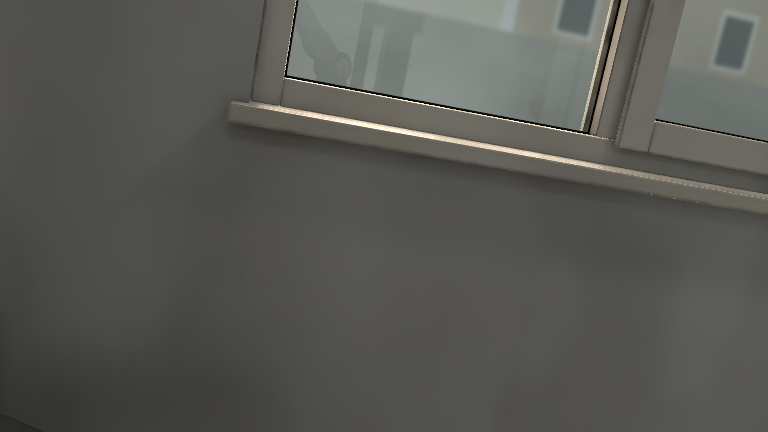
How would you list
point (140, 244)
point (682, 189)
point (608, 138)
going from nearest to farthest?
point (140, 244) < point (682, 189) < point (608, 138)

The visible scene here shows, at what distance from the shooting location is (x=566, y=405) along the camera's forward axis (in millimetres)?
1323

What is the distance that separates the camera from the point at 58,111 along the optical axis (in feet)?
3.49

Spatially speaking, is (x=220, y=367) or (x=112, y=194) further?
(x=220, y=367)

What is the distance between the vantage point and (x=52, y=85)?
3.462 feet

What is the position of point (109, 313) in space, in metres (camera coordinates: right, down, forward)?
(-0.456, 0.162, 1.142)

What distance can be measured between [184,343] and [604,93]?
0.89 metres

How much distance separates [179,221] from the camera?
3.706 feet

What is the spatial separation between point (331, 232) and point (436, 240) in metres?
0.19

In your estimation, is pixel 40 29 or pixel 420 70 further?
pixel 420 70

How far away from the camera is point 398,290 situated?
1.22 meters

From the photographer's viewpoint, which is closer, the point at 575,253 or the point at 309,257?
the point at 309,257

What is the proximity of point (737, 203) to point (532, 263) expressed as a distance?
0.38m

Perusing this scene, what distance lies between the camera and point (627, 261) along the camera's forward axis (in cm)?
128.0

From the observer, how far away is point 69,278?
1.12 m

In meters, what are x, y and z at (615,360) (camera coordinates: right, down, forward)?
(0.444, 0.277, 1.320)

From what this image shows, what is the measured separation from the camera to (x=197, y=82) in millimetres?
1089

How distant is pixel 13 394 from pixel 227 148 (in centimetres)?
54.5

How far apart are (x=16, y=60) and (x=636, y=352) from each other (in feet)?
3.90

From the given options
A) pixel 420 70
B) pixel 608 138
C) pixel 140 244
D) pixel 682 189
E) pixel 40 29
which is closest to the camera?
pixel 40 29

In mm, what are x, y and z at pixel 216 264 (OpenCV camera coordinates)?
(-281, 81, 1154)

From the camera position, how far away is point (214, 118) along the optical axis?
110.5cm

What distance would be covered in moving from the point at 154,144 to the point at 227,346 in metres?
0.36
